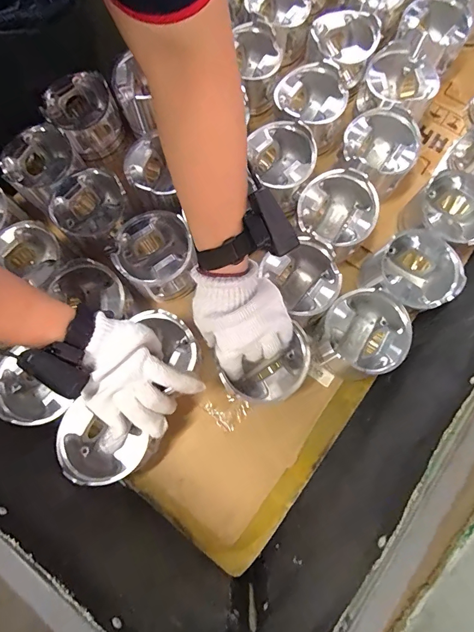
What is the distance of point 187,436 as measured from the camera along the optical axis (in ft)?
1.692

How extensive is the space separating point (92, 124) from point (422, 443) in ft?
2.131

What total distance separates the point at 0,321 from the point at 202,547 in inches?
14.91

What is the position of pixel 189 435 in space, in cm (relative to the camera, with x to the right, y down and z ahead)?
(-6.7, 17.0, 51.6)

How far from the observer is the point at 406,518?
0.275 metres

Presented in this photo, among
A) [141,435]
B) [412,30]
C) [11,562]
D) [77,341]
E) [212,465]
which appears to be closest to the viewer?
[11,562]

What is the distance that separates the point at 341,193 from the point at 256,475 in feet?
1.417

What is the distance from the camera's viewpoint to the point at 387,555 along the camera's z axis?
0.883 feet

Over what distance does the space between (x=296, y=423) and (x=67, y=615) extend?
1.113 ft

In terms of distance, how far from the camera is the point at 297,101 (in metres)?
0.592

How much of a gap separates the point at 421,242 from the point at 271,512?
429mm

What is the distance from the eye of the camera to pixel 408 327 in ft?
1.567

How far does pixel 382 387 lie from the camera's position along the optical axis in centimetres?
57.1

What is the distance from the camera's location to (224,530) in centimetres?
48.5

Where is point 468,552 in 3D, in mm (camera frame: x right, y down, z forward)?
(510, 522, 798)

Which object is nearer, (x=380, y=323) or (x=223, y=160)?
(x=223, y=160)

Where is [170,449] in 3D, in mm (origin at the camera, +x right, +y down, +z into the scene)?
(-95, 189, 513)

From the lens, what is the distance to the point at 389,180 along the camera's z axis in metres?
0.556

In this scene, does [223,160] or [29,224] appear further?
[29,224]

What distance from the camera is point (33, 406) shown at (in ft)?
1.618

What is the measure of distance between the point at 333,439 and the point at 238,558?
20.4 cm

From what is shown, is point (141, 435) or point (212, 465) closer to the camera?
point (141, 435)

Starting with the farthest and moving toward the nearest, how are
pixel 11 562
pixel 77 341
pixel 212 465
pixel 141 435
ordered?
pixel 212 465 → pixel 141 435 → pixel 77 341 → pixel 11 562
